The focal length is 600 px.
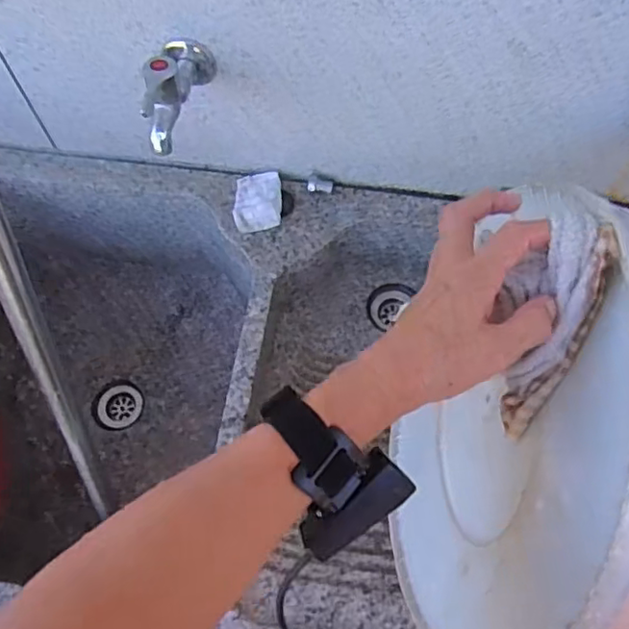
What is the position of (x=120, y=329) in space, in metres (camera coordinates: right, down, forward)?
(-0.277, 0.021, 0.862)

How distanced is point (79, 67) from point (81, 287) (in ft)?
1.149

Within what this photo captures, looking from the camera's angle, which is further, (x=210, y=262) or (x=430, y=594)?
(x=210, y=262)

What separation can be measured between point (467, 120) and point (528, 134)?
0.063 m

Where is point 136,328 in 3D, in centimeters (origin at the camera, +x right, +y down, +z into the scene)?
(-25.5, 2.0, 86.2)

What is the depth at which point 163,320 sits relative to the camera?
0.861 metres

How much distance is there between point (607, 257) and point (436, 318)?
108 millimetres

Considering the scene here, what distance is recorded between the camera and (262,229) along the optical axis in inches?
27.22

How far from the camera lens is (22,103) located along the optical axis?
2.231 ft

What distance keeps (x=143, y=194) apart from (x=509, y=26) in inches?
17.26

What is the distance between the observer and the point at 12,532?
29.54 inches

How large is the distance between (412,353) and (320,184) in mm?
412

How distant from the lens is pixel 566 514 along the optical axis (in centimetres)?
33.3

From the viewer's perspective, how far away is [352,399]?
320 millimetres

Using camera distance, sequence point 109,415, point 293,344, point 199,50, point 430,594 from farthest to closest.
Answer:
1. point 109,415
2. point 293,344
3. point 199,50
4. point 430,594

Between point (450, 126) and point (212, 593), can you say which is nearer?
point (212, 593)

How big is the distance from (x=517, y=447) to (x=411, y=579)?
13.9 centimetres

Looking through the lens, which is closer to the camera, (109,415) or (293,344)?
(293,344)

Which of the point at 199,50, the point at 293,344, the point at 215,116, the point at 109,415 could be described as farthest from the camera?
the point at 109,415

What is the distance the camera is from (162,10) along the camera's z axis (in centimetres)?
54.1

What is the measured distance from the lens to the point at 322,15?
520 millimetres

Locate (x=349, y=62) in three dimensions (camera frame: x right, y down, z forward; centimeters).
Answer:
(3.3, -23.4, 56.3)

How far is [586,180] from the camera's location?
2.139 ft
